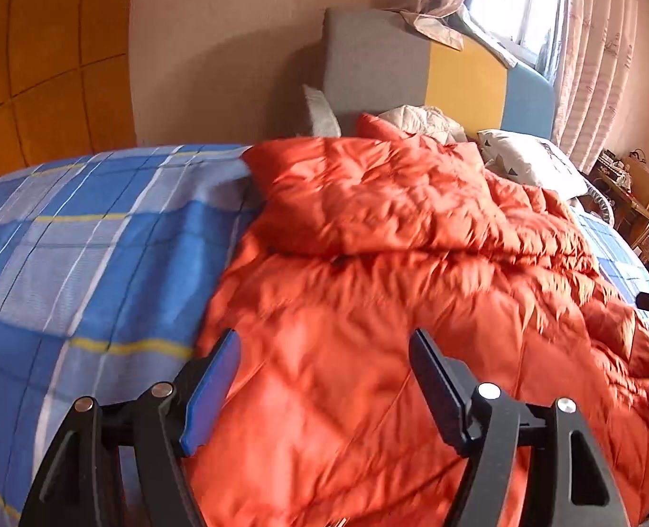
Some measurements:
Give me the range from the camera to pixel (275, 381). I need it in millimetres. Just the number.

134

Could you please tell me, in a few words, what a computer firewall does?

Filters network traffic

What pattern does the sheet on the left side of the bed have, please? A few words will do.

Plaid with crossing stripes

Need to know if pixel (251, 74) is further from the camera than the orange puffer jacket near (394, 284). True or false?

True.

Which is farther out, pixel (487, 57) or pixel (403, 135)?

pixel (487, 57)

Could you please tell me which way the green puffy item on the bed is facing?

The puffy item on the bed is actually orange-red, not green.

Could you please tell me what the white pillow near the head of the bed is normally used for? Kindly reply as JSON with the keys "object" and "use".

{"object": "pillow", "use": "supporting the head while resting or sleeping"}

